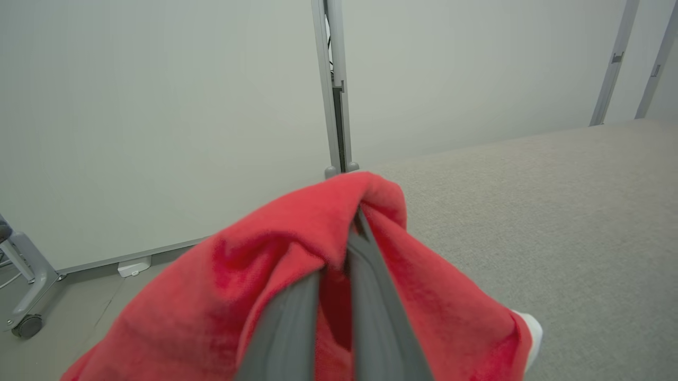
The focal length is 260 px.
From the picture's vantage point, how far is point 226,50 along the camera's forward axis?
2.054 feet

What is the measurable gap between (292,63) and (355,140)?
0.942ft

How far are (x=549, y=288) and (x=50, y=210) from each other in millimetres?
1112

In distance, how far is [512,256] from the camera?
0.277 m

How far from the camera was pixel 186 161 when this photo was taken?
72.5 centimetres

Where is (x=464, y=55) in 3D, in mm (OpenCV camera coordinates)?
(385, -405, 765)

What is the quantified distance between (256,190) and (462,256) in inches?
26.19

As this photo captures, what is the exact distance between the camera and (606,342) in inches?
7.74

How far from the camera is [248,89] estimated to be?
67.9cm

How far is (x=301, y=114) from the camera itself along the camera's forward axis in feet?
2.434

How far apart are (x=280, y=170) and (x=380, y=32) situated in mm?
482

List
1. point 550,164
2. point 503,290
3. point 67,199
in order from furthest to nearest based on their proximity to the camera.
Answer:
1. point 67,199
2. point 550,164
3. point 503,290

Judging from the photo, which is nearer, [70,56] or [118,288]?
[70,56]

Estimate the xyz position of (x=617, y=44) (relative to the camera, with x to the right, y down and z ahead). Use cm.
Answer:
(101.2, -52.4, 85.3)

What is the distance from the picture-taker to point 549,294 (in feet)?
0.773

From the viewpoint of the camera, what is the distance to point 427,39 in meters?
0.720

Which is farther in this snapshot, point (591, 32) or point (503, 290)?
point (591, 32)
